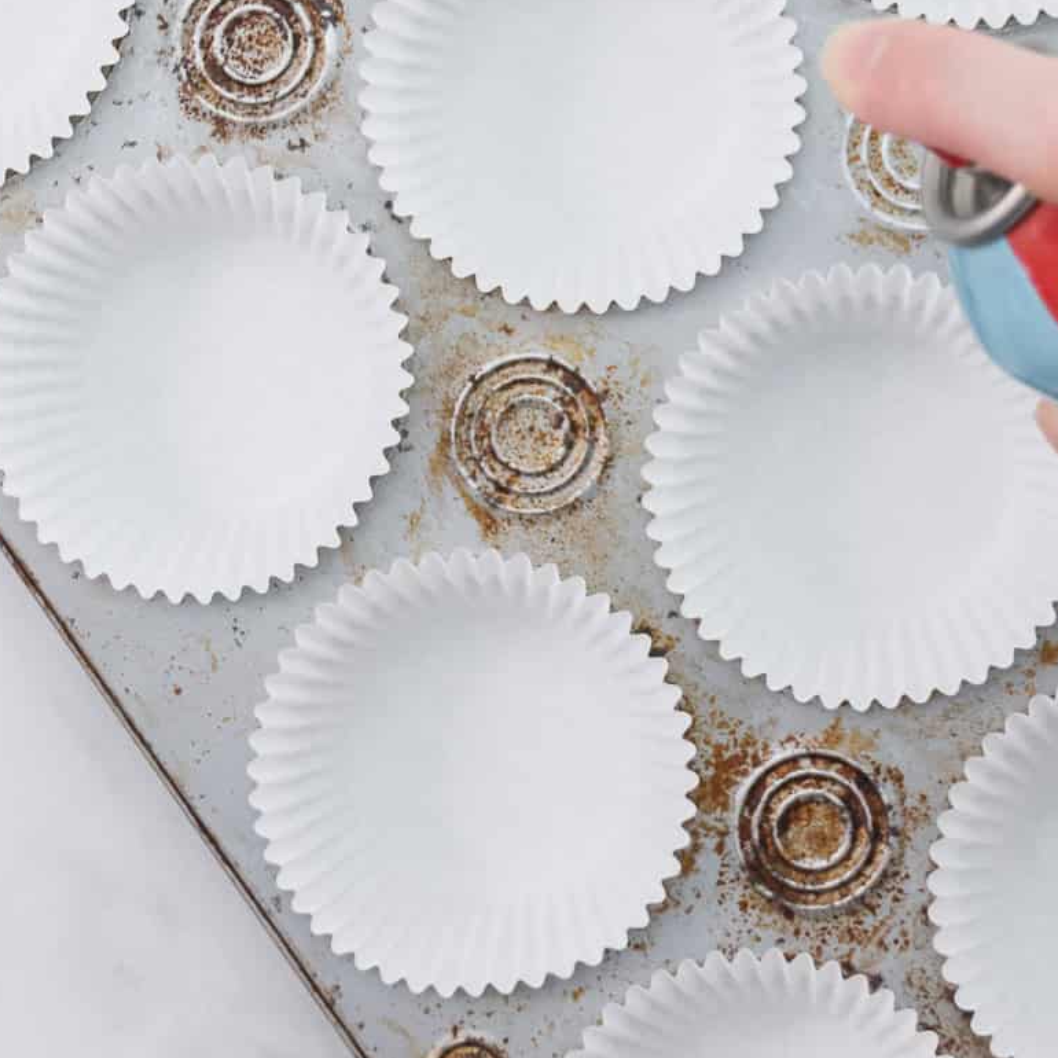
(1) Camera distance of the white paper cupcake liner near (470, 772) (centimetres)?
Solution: The distance between the lens and the white paper cupcake liner near (470, 772) is 46.9 cm.
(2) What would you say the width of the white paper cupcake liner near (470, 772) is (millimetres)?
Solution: Measured across, the white paper cupcake liner near (470, 772) comes to 71 mm.
